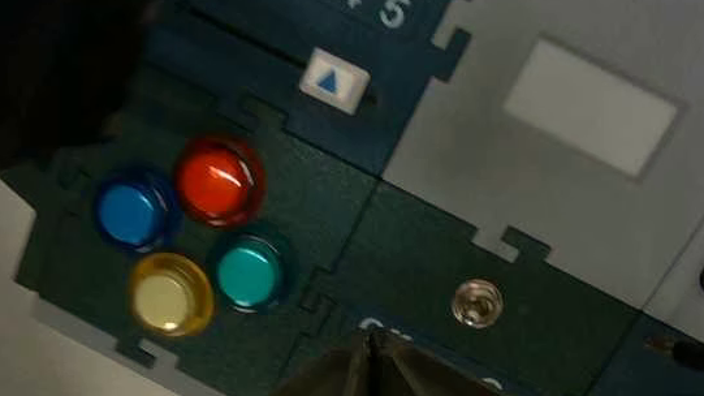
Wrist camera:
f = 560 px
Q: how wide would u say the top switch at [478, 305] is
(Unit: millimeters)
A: Approx. 18 mm.
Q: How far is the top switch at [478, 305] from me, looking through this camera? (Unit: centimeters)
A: Approx. 19.7 cm.
